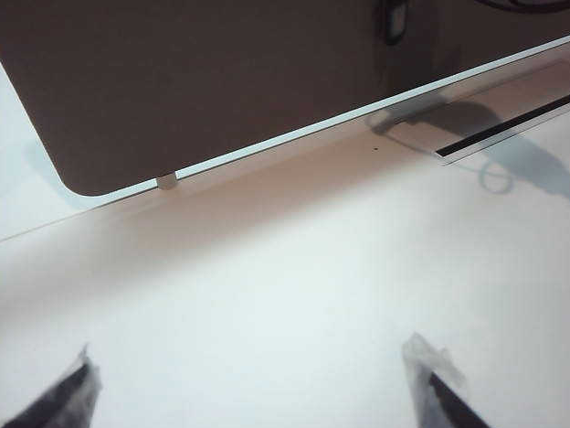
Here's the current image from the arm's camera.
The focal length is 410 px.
Euclidean pixel 466,106–the dark strip at 485,134 (inches) ... 3.0
closest between pixel 421,363 and pixel 481,42 ... pixel 421,363
pixel 506,303 camera distance (inches) ... 14.5
